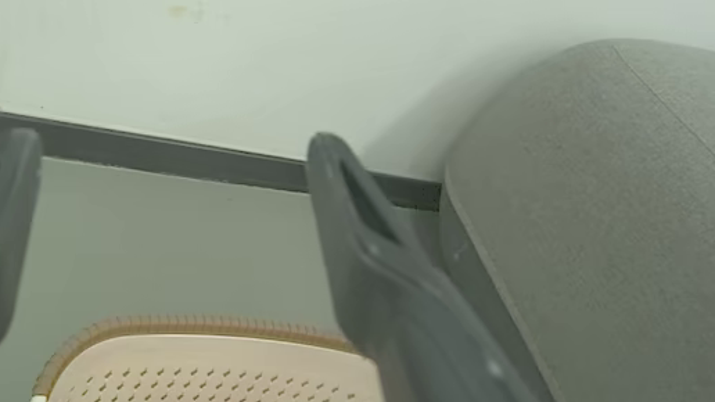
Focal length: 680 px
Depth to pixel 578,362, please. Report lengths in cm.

Approx. 62 centimetres

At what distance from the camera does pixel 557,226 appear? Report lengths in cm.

Approx. 65 centimetres

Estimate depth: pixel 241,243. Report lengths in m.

Approx. 0.72 metres

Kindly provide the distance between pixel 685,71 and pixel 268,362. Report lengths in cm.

Approx. 43 centimetres

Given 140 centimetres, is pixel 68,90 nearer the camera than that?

Yep

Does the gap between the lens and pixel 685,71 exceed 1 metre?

Nope

